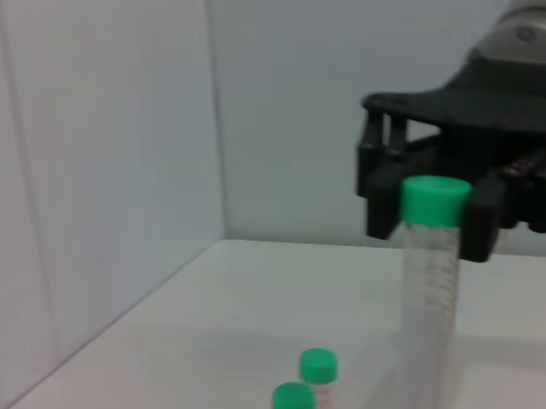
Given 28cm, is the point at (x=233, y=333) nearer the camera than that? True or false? False.
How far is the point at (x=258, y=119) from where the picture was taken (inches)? 32.4
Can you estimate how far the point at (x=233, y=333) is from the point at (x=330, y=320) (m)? 0.101
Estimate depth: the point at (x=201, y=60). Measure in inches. 30.3
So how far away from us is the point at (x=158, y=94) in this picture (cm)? 67.8
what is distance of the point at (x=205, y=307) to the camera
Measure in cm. 66.7
